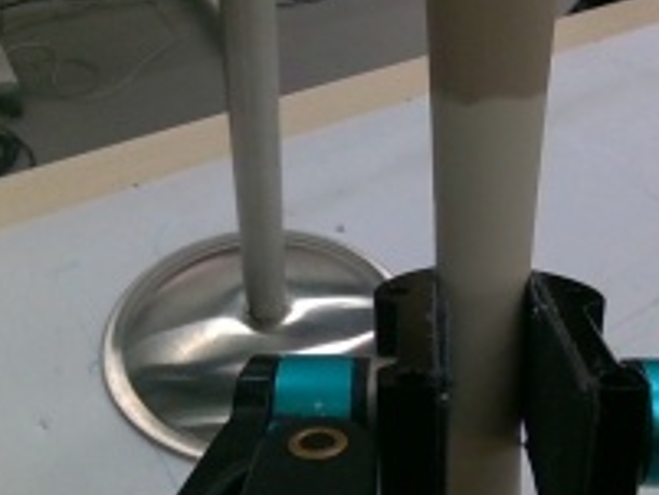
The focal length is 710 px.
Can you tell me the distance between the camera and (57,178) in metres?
0.47

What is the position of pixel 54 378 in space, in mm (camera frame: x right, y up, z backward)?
(-121, -59, -330)

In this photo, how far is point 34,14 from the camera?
1980mm

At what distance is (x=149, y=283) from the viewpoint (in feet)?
1.20

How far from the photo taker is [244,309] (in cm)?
34.5

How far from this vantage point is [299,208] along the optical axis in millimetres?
422

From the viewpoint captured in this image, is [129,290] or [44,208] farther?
[44,208]

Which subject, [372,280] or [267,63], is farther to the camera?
[372,280]

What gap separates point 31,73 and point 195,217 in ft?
5.01

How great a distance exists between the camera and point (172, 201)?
42.3 cm

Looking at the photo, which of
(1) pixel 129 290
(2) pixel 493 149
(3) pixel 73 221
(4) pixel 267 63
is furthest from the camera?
(3) pixel 73 221

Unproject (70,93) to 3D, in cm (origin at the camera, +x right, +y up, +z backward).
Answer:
(-57.4, 34.3, -170.7)

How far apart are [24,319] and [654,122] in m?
0.43

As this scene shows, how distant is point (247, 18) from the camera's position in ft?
0.77

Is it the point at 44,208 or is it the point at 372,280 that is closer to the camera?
the point at 372,280

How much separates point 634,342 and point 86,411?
263 mm

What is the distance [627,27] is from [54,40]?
5.185ft

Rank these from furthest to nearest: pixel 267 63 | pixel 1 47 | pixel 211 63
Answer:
pixel 211 63
pixel 1 47
pixel 267 63

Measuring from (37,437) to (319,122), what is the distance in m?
0.27

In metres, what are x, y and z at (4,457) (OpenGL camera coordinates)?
(-0.131, -0.086, -0.300)

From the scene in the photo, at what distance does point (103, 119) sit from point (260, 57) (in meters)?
1.48

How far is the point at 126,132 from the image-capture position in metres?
1.60

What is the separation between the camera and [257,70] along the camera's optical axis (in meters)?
0.25
